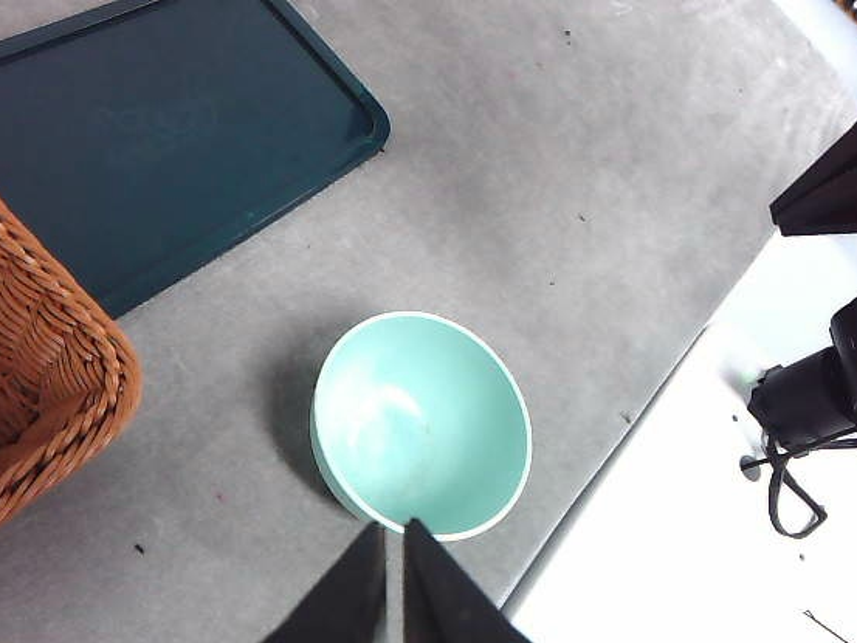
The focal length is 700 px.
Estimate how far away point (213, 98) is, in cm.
43.5
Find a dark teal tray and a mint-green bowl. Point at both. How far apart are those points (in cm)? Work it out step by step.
Dark teal tray: at (144, 130), depth ~ 40.6 cm
Mint-green bowl: at (420, 417), depth ~ 40.9 cm
Difference across the image ~ 22.9 cm
Depth difference = 40.9 - 40.6 = 0.3 cm
Total distance = sqrt(difference across the image**2 + depth difference**2) = sqrt(22.9**2 + 0.3**2) = 22.9 cm
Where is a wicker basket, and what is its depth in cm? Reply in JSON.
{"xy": [14, 378], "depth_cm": 32.1}
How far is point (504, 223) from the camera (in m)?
0.504
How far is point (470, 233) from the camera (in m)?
0.487
